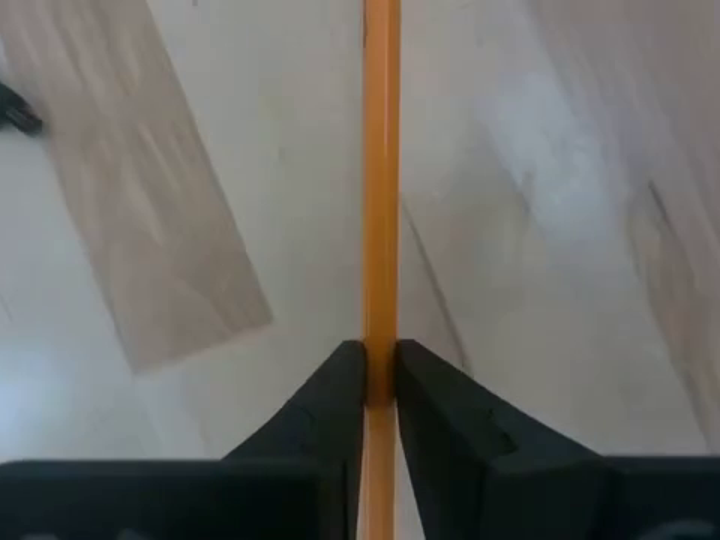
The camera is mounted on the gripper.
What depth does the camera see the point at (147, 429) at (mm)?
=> About 136 mm from the camera.
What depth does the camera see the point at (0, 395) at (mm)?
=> About 142 mm from the camera.
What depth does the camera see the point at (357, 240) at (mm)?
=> About 125 mm from the camera.
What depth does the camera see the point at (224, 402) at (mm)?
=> About 133 mm from the camera.
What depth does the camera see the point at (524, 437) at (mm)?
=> About 64 mm from the camera.
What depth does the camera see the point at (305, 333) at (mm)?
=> About 128 mm from the camera.
